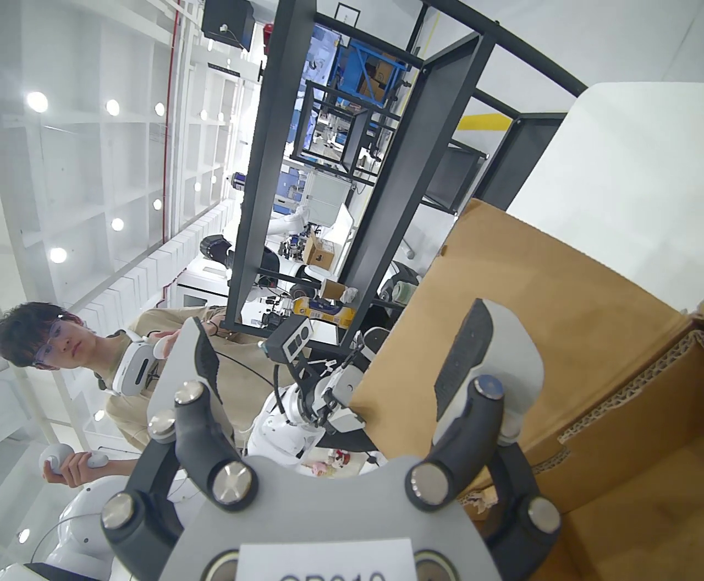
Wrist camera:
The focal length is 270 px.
Q: Are the camera and the spot at column 458, row 256 less than 70 millimetres apart? Reply YES or NO.
A: NO
Q: Is the cardboard at column 556, row 309 out past 90 millimetres from the camera? Reply YES or NO.
A: YES
Q: Estimate the distance from the camera to the spot at column 346, row 323. (in millimeters)
A: 744 millimetres
Q: Has the spot at column 550, row 137 got more than 500 millimetres of space between it and the camera? Reply YES or NO.
A: YES
